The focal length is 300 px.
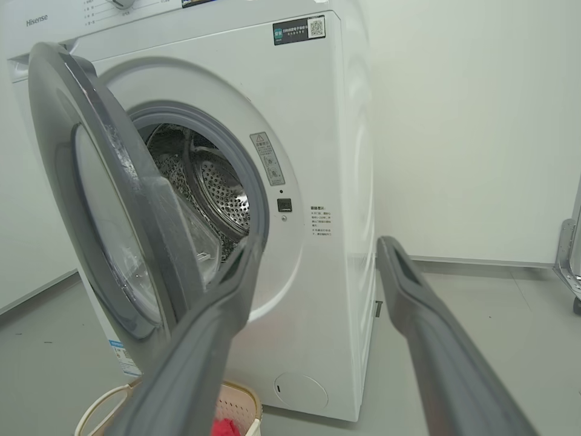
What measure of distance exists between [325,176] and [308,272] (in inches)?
5.88

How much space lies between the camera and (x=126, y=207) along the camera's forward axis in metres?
0.221

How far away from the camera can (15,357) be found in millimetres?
886

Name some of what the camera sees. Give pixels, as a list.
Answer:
- drum (216, 188)

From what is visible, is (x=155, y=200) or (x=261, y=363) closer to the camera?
(x=155, y=200)

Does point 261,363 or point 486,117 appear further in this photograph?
point 486,117

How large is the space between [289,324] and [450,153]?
701 millimetres

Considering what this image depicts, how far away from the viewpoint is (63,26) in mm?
343

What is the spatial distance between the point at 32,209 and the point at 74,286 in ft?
1.216

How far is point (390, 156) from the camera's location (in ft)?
3.025

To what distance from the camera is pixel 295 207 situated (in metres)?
0.433

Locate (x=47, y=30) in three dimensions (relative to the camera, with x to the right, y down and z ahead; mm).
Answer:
(-288, -222, 352)

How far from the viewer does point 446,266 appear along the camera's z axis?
1.066 m

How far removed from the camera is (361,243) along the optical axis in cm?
53.8

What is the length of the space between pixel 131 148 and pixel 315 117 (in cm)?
21.6

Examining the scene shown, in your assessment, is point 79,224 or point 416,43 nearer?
point 79,224

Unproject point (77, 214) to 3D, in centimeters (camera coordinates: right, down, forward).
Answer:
(-30.4, -0.6, 43.5)

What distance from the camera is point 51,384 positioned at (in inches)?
30.25
